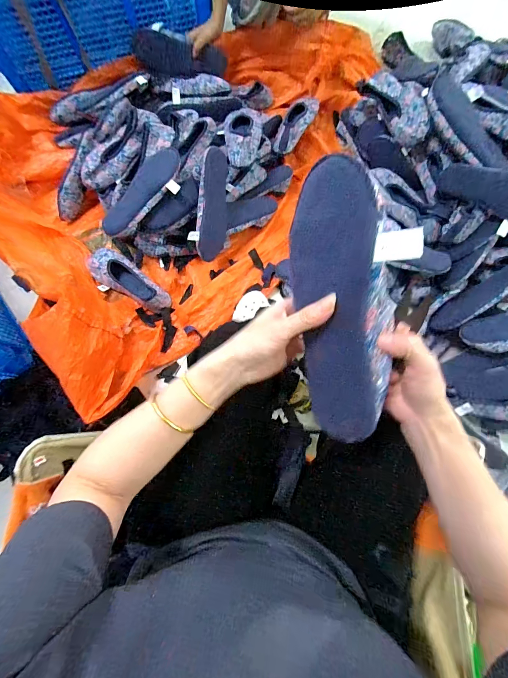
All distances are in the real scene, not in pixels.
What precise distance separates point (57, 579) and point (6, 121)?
1190mm

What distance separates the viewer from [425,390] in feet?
1.003

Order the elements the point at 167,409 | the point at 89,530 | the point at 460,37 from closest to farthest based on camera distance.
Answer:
the point at 89,530 < the point at 167,409 < the point at 460,37

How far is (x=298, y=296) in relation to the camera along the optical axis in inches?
12.65

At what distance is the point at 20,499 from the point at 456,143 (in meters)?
1.096

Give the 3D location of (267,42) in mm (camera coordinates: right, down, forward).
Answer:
(45, -950, 1022)

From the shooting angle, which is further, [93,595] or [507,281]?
[507,281]

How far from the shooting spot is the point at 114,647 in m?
0.203

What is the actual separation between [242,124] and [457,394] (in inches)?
36.34

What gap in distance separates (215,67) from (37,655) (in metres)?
1.275

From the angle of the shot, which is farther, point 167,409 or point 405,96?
point 405,96

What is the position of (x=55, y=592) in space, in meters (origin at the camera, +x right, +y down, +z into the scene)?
(-0.139, 0.177, 0.223)

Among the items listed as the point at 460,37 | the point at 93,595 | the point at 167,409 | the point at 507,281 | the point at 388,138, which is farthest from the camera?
the point at 460,37

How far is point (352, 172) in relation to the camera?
0.264 metres

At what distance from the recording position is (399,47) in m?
1.156

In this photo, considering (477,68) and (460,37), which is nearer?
(477,68)

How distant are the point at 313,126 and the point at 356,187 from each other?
1043 mm

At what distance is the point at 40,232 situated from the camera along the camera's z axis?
0.899m

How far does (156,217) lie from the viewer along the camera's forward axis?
827 millimetres

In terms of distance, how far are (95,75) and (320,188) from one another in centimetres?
108.7

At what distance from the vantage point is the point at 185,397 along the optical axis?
1.141ft

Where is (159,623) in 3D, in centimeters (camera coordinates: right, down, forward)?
(-6.8, 20.4, 22.9)

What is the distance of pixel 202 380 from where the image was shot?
1.095 ft
